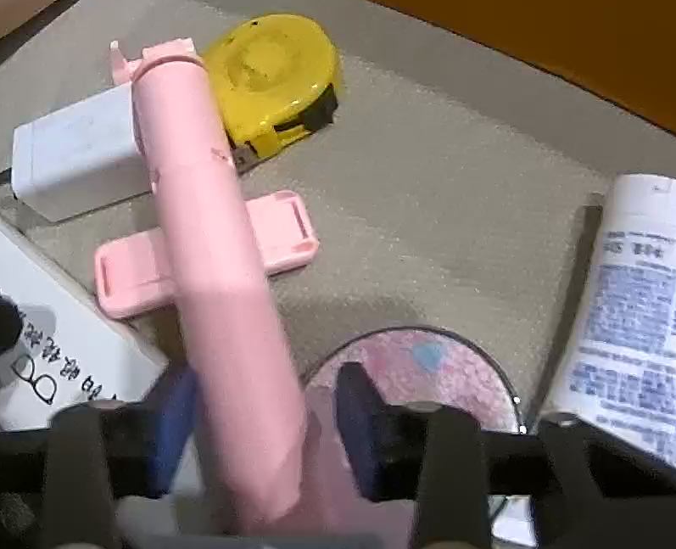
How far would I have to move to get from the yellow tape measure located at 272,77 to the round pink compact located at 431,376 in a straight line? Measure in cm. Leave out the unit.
12.3
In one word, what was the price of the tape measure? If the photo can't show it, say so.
Unknown
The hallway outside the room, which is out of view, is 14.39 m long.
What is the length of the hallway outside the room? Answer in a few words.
14.39 m
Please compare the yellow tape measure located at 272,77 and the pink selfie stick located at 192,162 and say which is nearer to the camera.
pink selfie stick
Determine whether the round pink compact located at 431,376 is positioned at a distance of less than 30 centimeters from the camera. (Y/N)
Y.
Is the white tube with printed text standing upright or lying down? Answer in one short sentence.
The white tube is lying down.
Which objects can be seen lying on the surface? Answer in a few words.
Pink stick-like device, yellow tape measure, white block, round pink item, white tube, white item with glasses drawing
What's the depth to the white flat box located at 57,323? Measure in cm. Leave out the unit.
19.5
